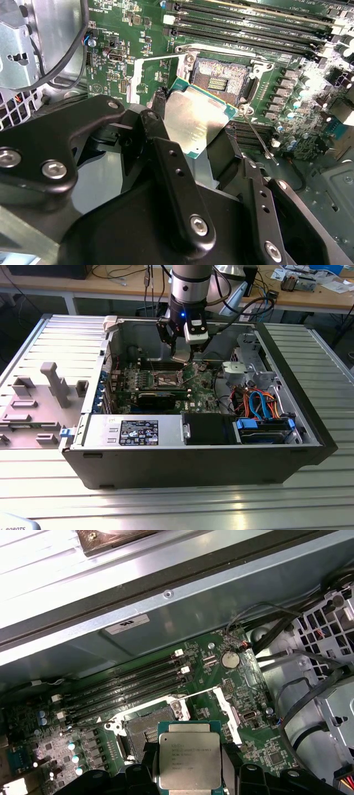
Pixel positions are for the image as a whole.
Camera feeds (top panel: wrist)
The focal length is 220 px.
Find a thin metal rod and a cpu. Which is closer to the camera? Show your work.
Thin metal rod: at (259, 138), depth ~ 27.4 cm
Cpu: at (195, 120), depth ~ 14.2 cm
Compare the depths: 14.2 < 27.4
Closer to the camera: cpu
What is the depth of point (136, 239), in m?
0.060
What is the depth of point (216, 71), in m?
0.228
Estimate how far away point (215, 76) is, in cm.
23.1
